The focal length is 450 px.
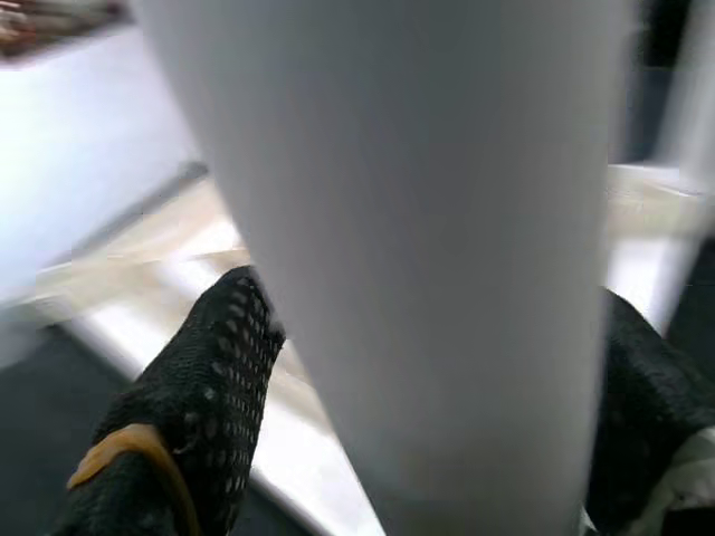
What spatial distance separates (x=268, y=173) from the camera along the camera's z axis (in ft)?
0.155

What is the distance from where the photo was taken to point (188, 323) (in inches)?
2.80

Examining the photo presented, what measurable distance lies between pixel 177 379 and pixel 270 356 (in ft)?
0.055

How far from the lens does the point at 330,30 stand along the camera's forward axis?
3.8 centimetres

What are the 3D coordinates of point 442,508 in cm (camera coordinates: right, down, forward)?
(1.1, 3.2, 5.9)

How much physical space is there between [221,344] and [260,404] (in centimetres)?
1.2

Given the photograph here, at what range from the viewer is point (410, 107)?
0.040 m

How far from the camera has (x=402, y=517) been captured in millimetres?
64

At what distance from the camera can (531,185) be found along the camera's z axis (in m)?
0.044

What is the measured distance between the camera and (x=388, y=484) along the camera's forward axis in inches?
2.38

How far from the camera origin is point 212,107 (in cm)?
4.7

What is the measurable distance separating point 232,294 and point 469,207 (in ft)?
0.141

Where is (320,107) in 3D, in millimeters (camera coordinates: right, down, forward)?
(-3, -14, 41)

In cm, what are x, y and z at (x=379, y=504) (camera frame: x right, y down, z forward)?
(0.3, 3.5, 6.6)

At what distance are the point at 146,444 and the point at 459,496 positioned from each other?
1.52 inches

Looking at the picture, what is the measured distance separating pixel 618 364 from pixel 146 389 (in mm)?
62

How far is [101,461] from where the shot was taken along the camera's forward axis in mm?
52

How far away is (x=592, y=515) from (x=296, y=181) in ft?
0.196
